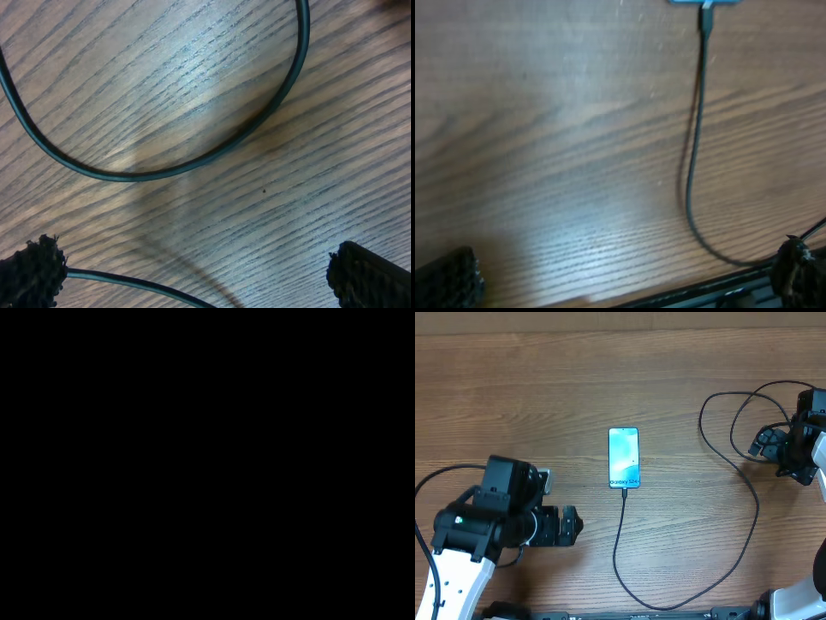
As seen by the hand camera, should the hand move up or down to line up on the black rail at x=751, y=294? Return JSON.
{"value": "down"}
Compared with the jaws, is the black rail at x=751, y=294 on the left or the right? Return JSON.
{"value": "right"}
Tell me how far into the scene the black rail at x=751, y=294 sits, measured from the camera. In millimeters, please. Return JSON.
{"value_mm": 319}
